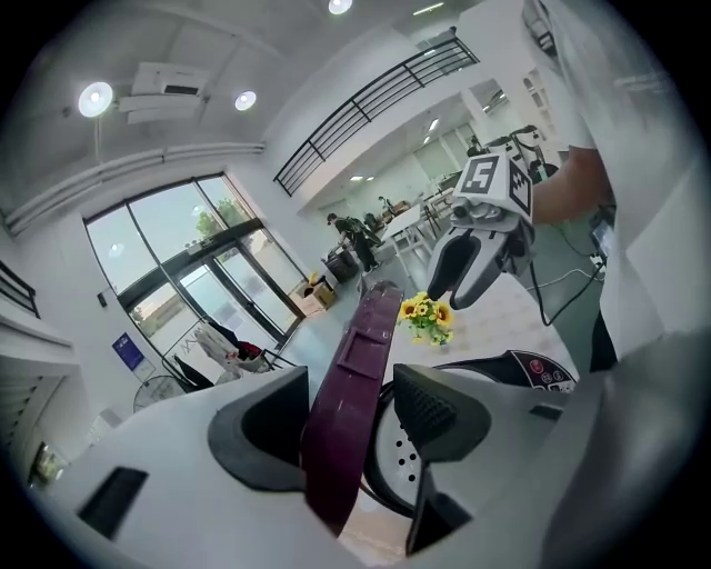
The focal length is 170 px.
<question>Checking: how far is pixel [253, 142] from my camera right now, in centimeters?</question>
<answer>346.9 cm</answer>
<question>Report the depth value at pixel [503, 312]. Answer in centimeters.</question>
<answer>42.5 cm</answer>
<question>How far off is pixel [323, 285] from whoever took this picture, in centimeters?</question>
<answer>388.5 cm</answer>
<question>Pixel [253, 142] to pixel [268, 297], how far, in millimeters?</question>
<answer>4371 mm</answer>
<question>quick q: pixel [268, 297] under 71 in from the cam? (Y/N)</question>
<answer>N</answer>
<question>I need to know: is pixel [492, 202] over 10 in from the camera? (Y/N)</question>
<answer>N</answer>
